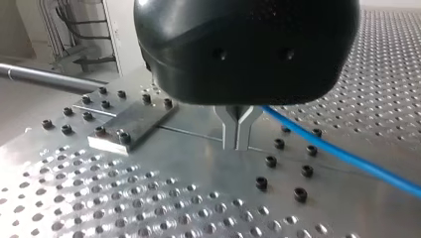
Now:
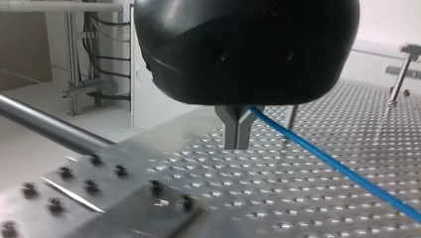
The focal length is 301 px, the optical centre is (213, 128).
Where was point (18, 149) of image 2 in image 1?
[24, 124]
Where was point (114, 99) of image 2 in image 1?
[100, 63]
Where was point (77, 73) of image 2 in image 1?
[59, 44]
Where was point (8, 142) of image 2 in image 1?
[13, 120]
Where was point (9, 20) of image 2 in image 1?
out of view
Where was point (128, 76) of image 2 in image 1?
[108, 38]
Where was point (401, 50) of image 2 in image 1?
out of view
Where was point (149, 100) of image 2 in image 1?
[134, 57]
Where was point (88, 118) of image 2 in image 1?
hidden
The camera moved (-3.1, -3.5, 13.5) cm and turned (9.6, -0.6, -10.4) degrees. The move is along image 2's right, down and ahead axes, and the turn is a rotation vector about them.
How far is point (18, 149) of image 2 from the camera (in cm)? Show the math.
Same point in image 1: (24, 124)
Lens distortion: small
With the camera's turn undone = (24, 124) rotated by (-9.6, 0.6, 10.4) degrees = (27, 140)
Parallax in x = 27 - 18 = 9 px, too small to triangulate
Depth by eye ≈ 158.2 cm
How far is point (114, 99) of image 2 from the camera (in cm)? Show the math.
Same point in image 1: (100, 63)
Lens distortion: small
With the camera's turn undone = (100, 63) rotated by (-9.6, 0.6, 10.4) degrees = (115, 96)
Parallax in y = 96 - 99 = -3 px, too small to triangulate
Depth by eye ≈ 211.5 cm
